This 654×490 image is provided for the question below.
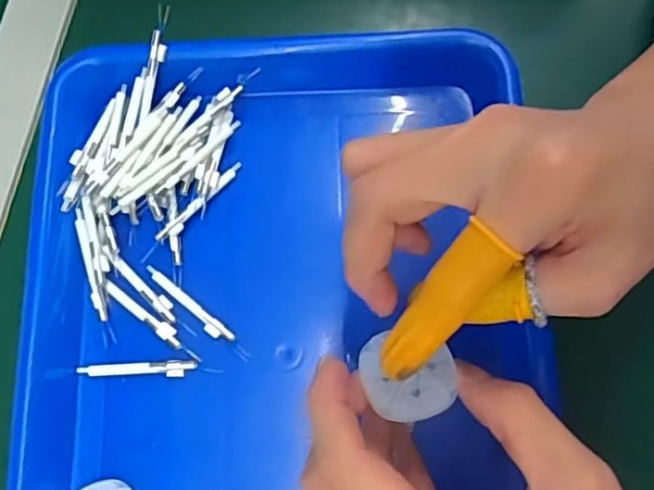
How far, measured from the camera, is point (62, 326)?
0.31 meters

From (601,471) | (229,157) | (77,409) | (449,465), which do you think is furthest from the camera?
(229,157)

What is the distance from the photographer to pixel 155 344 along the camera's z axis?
30.2cm

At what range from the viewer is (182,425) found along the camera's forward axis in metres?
0.29

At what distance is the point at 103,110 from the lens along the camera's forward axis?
342 millimetres

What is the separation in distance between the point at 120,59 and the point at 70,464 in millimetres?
210

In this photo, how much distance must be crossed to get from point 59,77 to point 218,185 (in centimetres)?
10.0

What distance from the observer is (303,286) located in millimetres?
316

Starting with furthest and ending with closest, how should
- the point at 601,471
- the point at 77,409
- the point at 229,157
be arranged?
the point at 229,157 > the point at 77,409 > the point at 601,471

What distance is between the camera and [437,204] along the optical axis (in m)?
0.20

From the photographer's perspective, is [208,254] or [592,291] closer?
[592,291]

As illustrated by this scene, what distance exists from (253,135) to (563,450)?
22.2cm

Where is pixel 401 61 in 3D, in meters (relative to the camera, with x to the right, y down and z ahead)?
(0.040, -0.098, 0.334)

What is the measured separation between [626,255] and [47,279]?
0.27 meters

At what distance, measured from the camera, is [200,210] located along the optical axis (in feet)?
1.05

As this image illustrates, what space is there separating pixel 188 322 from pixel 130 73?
142mm

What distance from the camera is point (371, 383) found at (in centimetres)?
22.7

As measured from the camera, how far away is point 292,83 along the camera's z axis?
1.121ft

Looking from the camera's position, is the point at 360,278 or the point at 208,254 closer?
the point at 360,278

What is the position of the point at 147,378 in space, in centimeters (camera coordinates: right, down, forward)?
(-8.9, 6.6, 29.8)

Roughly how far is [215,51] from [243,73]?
0.060ft

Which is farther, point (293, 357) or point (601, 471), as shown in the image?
point (293, 357)

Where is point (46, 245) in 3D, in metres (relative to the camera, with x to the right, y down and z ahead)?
(-0.149, 0.001, 0.324)
